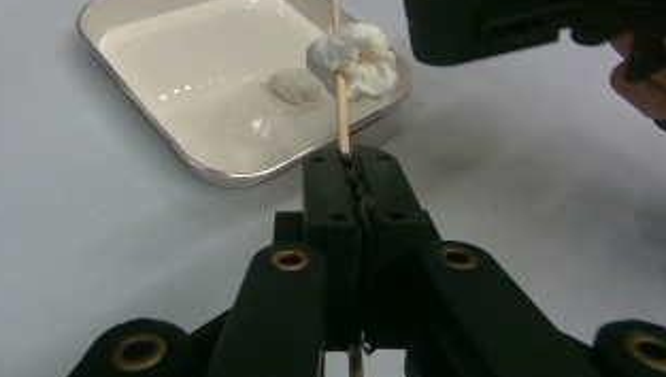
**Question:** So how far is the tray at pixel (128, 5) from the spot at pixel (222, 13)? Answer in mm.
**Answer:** 59 mm

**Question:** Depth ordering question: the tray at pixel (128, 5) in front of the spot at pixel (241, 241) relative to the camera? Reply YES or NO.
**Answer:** NO

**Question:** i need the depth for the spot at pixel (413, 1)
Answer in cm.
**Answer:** 12.8 cm

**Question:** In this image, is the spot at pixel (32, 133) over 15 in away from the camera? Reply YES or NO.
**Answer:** NO

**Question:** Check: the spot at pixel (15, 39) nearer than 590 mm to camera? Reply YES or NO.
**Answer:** YES

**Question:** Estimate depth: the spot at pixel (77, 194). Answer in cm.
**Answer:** 19.4 cm

